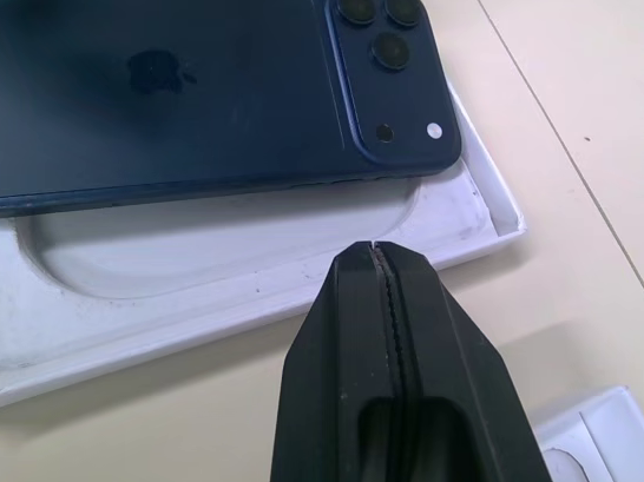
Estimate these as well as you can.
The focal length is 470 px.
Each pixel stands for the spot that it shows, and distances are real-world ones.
Q1. Please determine how far apart pixel (585, 427) and pixel (483, 286) are.
A1. 6.1 cm.

Q2. What distance separates pixel (544, 225) from the camera?
A2. 20.4 cm.

Q3. What's the distance from my viewpoint to pixel (119, 383)?
A3. 13.8 cm.

Q4. What is the distance between the camera and pixel (483, 286)?
A4. 18.3 cm.

Q5. What's the z-distance of pixel (585, 427) from the camera?
A5. 16.7 cm.

